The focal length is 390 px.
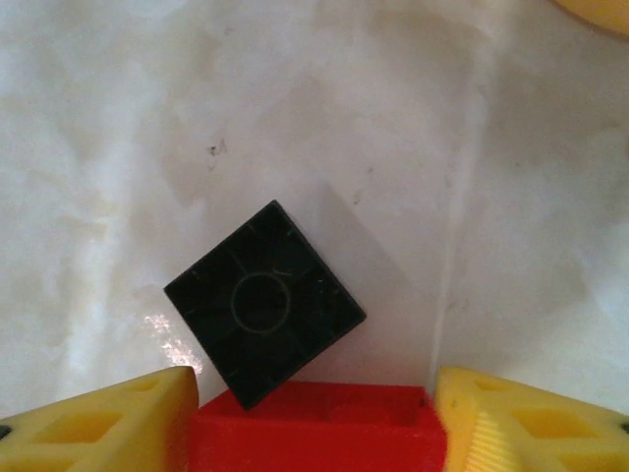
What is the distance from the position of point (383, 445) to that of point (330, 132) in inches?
3.09

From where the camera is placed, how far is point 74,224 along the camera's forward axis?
0.116 m

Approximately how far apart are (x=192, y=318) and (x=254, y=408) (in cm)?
2.3

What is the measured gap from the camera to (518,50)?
104 millimetres

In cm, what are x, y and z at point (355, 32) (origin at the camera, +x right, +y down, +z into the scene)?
(1.2, -6.0, 11.1)

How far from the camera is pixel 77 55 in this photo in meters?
0.125

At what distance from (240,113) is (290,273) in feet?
0.187

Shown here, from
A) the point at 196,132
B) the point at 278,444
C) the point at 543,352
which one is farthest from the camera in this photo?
the point at 196,132

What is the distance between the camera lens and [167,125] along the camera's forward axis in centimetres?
11.6

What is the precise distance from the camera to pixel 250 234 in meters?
0.084

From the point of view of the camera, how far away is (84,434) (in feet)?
0.232

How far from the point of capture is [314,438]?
67 mm

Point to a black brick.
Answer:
(264, 302)

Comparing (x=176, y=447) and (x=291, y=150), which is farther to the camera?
(x=291, y=150)

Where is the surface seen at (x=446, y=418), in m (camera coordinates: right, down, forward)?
(0.030, 0.040, 0.086)

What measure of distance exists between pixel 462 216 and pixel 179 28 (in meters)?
0.103

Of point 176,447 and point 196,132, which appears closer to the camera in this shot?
point 176,447

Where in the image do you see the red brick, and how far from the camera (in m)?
(314, 433), 0.067 m

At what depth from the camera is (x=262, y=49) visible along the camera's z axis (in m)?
0.115
